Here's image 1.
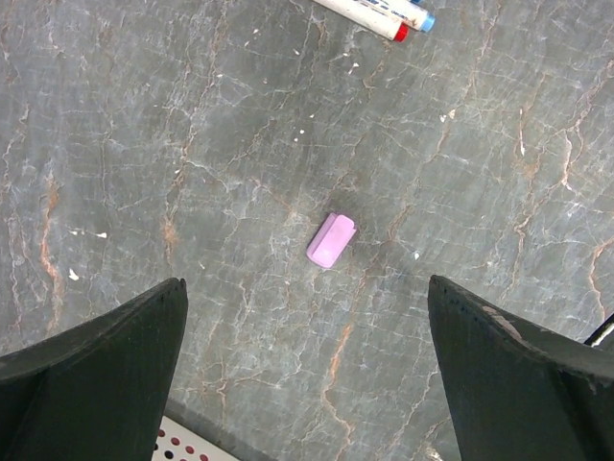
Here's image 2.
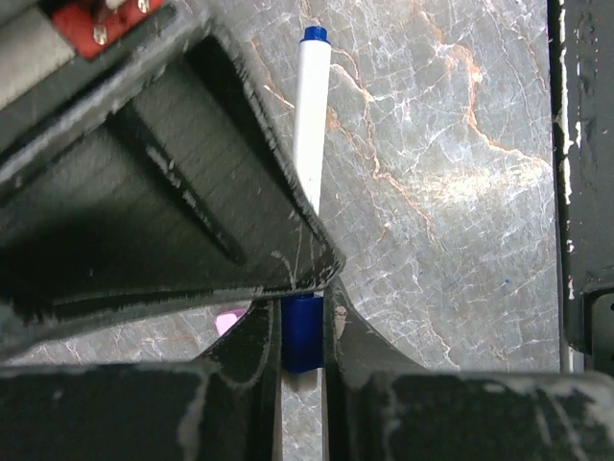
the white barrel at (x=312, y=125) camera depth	12.2 cm
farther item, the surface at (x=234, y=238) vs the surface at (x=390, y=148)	the surface at (x=390, y=148)
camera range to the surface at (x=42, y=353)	31.7 cm
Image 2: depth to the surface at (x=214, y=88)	8.0 cm
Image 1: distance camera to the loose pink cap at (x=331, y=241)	31.4 cm
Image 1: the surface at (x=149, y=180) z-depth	32.7 cm
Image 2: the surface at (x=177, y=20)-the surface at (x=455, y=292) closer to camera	the surface at (x=177, y=20)
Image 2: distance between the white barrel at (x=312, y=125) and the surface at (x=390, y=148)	15.2 cm
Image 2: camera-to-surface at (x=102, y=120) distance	6.5 cm
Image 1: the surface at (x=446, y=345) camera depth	12.6 cm
